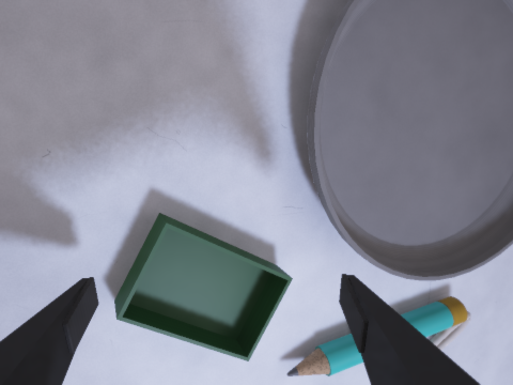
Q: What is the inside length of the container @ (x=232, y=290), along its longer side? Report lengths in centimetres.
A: ~7.5 centimeters
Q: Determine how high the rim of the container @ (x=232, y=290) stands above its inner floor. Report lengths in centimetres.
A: ~1.8 centimeters
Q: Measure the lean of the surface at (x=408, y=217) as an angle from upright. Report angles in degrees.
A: ~90 degrees
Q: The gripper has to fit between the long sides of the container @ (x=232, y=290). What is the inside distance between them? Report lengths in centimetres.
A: ~4.9 centimeters
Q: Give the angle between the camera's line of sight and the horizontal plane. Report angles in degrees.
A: ~64 degrees
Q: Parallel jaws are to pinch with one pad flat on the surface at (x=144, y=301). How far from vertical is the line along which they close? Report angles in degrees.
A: ~1 degree
